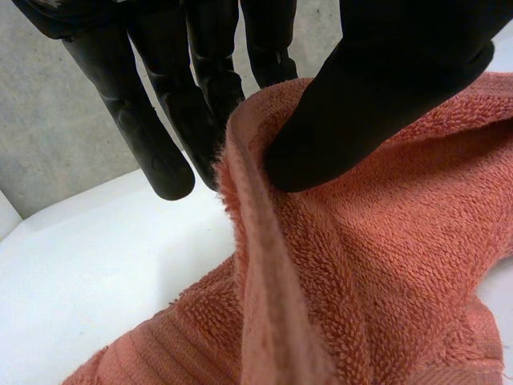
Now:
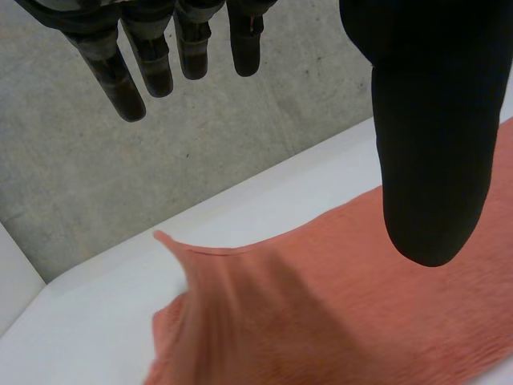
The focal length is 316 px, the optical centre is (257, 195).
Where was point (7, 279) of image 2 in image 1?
out of view
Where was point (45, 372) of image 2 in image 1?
[12, 308]
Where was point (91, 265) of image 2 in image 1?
[71, 203]
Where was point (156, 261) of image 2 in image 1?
[139, 203]
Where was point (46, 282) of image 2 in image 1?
[22, 218]
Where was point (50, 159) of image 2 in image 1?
[24, 83]
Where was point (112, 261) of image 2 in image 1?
[93, 201]
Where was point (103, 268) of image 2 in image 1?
[82, 207]
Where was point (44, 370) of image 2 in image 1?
[12, 306]
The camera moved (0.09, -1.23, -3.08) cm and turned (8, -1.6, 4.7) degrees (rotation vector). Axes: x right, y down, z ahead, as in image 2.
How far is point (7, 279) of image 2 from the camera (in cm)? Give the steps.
Same point in image 1: out of view, so can't triangulate
Estimated depth ≈ 51.1 cm
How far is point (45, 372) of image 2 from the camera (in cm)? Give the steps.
Same point in image 1: (12, 308)
Lens distortion: small
Without the rotation = (12, 308) rotated by (-8, 1.6, -4.7) degrees = (22, 378)
Disparity in x = 22 − 45 = -23 px
Pixels from centre = 22 − 257 = -235 px
Depth = (focal length × move right − pixels from centre × move ahead) / disparity = (316 × 0.09 − (-235) × (-3.08)) / (-23) = (28.44 − 723.8) / (-23) = -695.36 / (-23) = 30.2 cm
